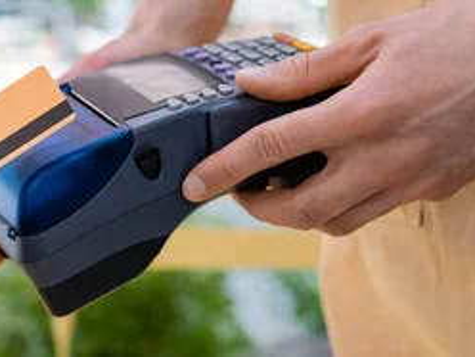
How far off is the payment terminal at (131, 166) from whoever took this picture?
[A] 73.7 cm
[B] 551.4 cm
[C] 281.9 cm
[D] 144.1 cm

A

